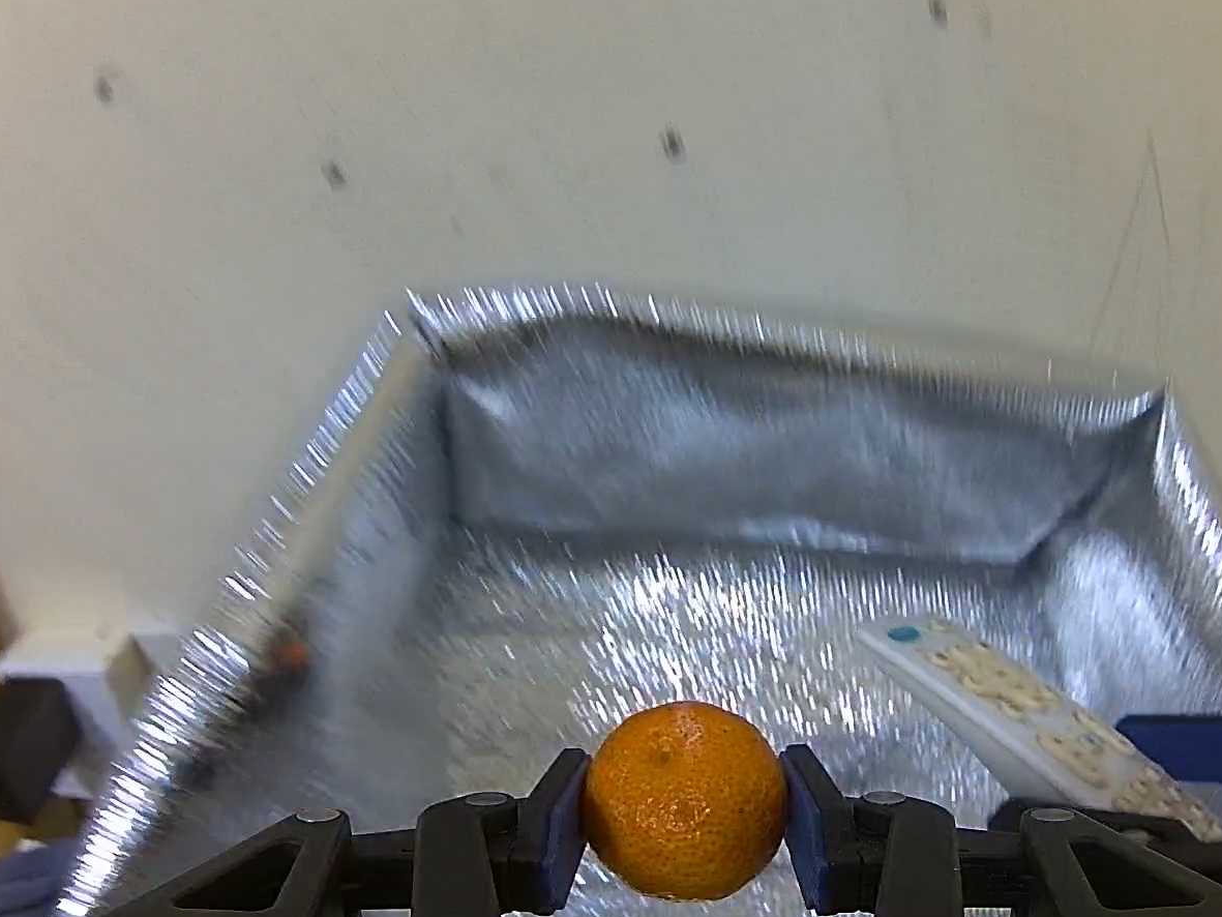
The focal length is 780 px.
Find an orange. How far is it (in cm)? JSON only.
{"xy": [683, 799], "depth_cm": 11.3}
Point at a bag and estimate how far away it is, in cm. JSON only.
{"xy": [792, 484], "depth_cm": 25.9}
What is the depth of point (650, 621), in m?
0.296
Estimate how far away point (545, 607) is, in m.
0.290
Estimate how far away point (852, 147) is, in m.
0.249
